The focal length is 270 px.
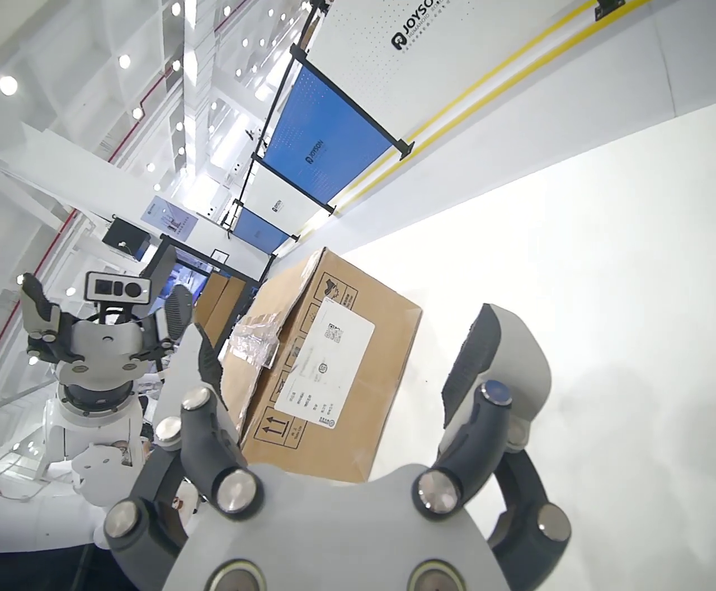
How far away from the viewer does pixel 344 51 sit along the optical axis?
1797 mm

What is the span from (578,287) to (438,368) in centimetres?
15.9

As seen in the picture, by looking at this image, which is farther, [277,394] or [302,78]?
[302,78]

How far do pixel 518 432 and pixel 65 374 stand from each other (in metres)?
0.346

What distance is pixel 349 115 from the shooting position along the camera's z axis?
2.250m

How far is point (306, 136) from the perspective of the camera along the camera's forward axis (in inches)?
101.50

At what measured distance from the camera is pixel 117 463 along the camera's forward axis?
32.4 centimetres

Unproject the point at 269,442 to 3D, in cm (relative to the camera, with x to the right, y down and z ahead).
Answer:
(-7.7, 14.2, 26.7)

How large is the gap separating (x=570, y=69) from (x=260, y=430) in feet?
6.266

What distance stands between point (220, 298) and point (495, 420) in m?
1.083

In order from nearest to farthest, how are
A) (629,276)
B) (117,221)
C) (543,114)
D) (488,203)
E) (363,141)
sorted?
(629,276), (488,203), (543,114), (363,141), (117,221)

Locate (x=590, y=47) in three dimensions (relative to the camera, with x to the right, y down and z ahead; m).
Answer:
(1.149, -1.183, 1.078)

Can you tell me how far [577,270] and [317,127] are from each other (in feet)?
9.084

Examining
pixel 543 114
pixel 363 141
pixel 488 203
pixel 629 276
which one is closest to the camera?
pixel 629 276

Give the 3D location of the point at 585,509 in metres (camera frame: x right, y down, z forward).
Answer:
(0.154, 0.135, 0.161)

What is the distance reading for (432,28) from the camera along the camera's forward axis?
59.72 inches

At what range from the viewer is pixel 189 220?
12.401 ft

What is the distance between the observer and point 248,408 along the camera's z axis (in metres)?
0.278

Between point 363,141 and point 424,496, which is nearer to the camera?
point 424,496

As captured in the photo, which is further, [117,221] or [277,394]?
[117,221]

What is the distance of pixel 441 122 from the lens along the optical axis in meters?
1.982

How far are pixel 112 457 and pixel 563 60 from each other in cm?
215.8

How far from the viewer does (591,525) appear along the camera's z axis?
154 millimetres
